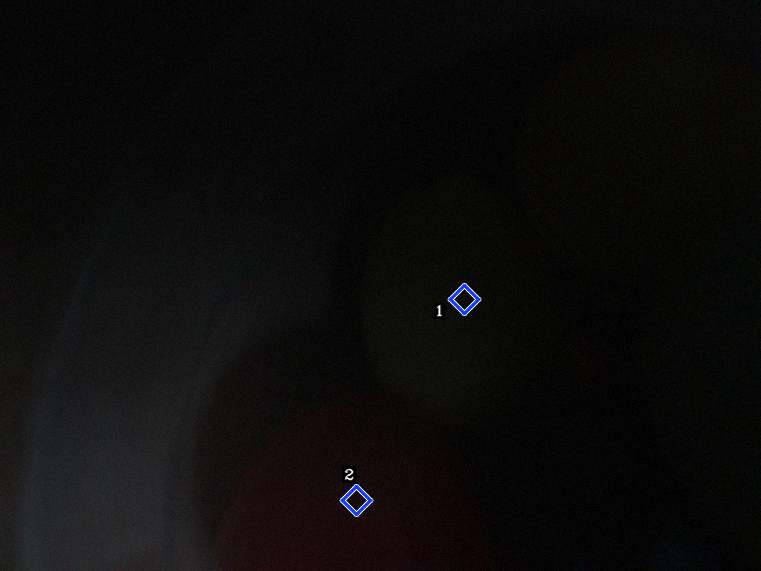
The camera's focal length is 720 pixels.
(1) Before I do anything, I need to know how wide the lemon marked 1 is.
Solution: My estimate is 6.3 centimeters.
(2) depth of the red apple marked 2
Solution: I'd estimate 18.3 centimeters.
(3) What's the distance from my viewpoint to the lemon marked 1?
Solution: About 20.6 centimeters.
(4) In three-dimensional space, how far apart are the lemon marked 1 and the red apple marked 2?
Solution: Straight line: 6.3 centimeters.
